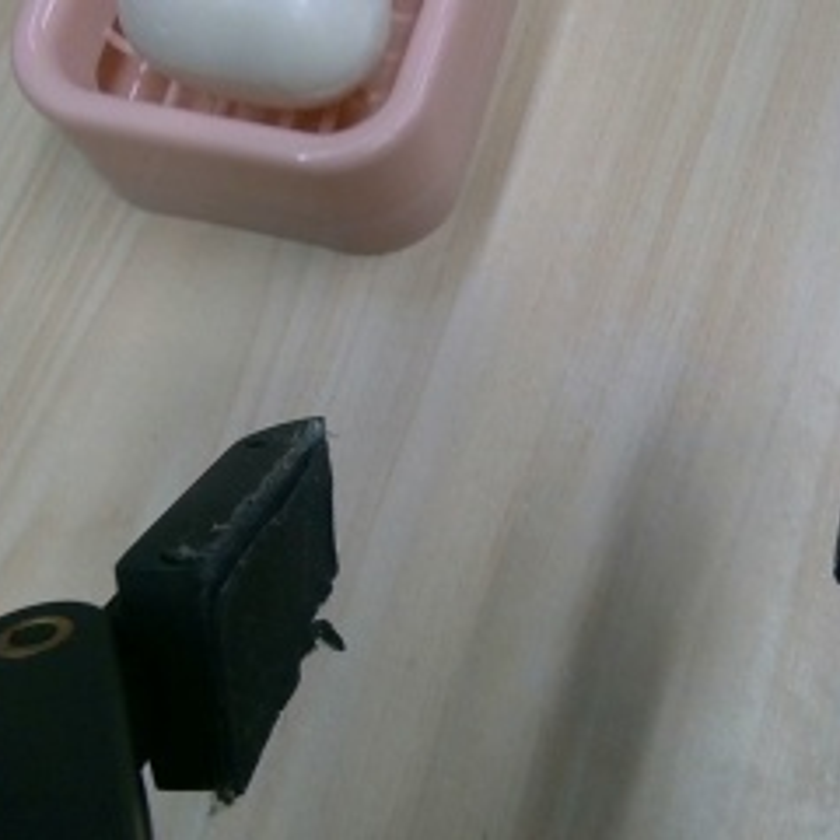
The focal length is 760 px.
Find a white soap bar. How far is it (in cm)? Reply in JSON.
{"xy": [281, 54], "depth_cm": 13.3}
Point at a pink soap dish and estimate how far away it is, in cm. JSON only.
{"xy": [337, 176], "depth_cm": 13.8}
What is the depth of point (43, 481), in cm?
15.8
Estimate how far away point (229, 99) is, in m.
0.147
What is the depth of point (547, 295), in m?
0.161
